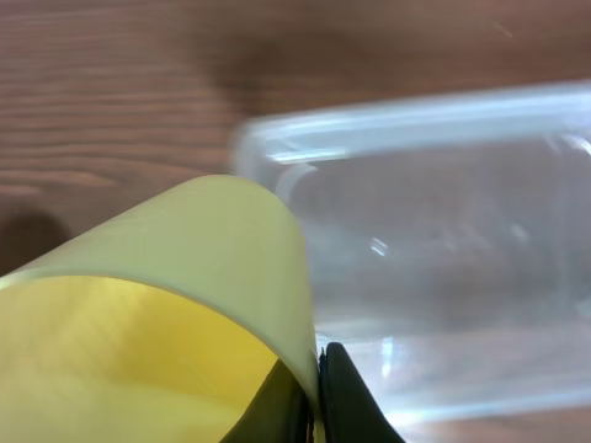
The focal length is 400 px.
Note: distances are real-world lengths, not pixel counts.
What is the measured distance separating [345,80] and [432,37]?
8.0 centimetres

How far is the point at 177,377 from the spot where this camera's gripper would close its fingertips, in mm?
47

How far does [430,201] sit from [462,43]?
0.132 metres

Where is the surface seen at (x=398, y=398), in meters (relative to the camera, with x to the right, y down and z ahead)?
(0.088, 0.150, 0.336)

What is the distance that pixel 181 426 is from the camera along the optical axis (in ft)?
0.359

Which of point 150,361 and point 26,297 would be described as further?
point 150,361

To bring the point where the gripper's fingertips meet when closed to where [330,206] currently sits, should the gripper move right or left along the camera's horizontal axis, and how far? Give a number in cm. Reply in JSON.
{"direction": "right", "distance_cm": 2.7}

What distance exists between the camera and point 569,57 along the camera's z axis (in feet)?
1.068

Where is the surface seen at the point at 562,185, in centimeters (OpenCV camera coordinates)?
(22.5, -3.1, 32.9)

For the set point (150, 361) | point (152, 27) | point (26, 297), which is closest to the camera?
point (26, 297)

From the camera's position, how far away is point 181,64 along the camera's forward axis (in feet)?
1.060

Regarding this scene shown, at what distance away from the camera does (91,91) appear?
12.74 inches

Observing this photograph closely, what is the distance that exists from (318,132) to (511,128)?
0.529 feet

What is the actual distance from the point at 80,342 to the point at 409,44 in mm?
317

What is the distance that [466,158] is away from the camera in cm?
32.7

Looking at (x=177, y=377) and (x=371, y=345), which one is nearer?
(x=177, y=377)

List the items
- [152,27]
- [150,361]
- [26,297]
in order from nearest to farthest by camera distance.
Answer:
1. [26,297]
2. [150,361]
3. [152,27]

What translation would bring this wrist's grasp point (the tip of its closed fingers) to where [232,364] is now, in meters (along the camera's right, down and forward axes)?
(-0.022, 0.010, 0.031)

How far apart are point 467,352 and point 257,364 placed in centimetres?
27.1

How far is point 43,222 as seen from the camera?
32.8cm

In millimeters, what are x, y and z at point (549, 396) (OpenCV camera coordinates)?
(222, 153, 337)

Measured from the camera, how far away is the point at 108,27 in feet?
1.054

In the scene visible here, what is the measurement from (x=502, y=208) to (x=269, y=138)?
20.3cm

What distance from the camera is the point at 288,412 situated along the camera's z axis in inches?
2.48

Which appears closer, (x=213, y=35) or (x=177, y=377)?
(x=177, y=377)

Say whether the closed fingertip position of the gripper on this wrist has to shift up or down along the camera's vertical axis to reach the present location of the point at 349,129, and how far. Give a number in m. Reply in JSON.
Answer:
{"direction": "up", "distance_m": 0.109}

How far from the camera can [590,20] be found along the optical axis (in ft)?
1.065
